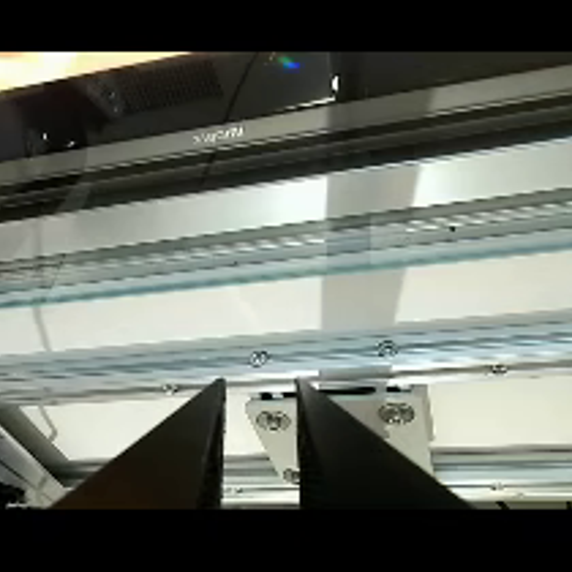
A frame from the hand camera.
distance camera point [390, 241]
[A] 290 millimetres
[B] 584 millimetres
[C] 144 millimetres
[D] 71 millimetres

[A]

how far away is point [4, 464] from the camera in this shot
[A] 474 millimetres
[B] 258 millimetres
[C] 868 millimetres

[A]

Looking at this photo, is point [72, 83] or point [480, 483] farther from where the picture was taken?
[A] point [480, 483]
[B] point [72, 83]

[A]

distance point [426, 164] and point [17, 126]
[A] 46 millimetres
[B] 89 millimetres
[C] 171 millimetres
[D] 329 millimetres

[C]

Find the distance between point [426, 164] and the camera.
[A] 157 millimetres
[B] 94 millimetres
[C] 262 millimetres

[C]

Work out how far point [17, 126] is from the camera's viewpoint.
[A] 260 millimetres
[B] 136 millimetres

[A]

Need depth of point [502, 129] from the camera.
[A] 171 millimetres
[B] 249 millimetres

[B]

